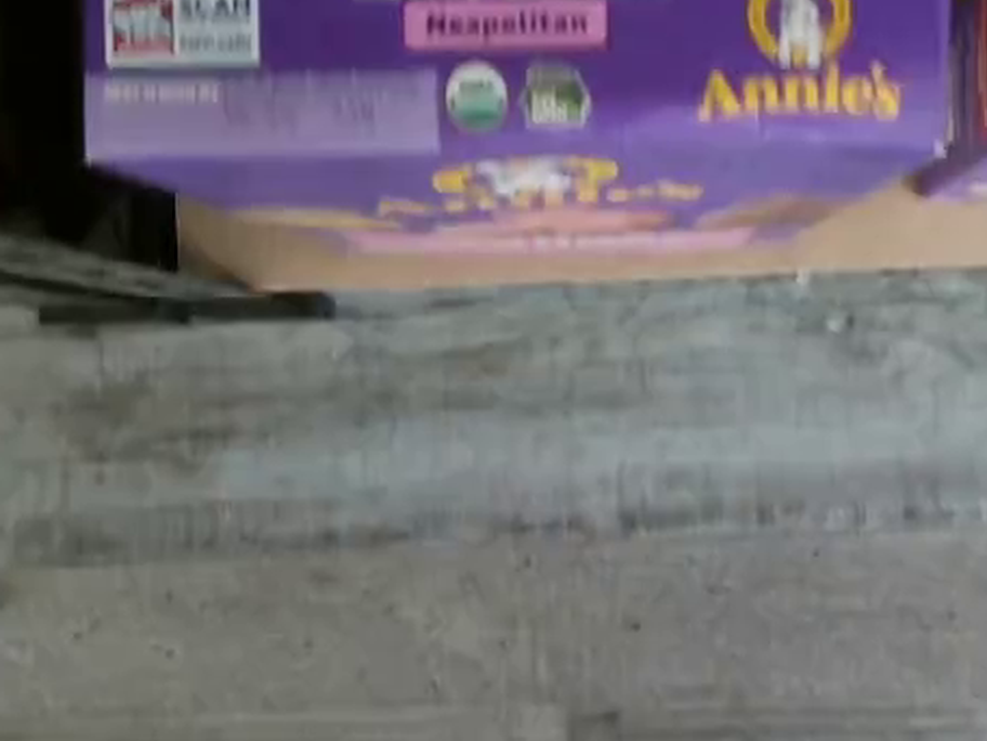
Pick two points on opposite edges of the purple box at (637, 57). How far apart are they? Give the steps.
Actual size ≈ 13.4 cm
Edge pixels: (86, 62), (946, 55)
Size in pixels = sqrt((946 - 86)^2 + (62 - 55)^2) = 860 px
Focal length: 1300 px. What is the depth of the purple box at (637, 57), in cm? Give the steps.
Distance = focal length * actual size / size in pixels = 1300 * 13.4 / 860 = 20.3 cm
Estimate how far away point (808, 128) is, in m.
0.203
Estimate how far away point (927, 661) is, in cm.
46.1
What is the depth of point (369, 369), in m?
0.482
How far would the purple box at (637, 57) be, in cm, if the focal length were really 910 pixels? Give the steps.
Distance = focal length * actual size / size in pixels = 910 * 13.4 / 860 = 14.2 cm
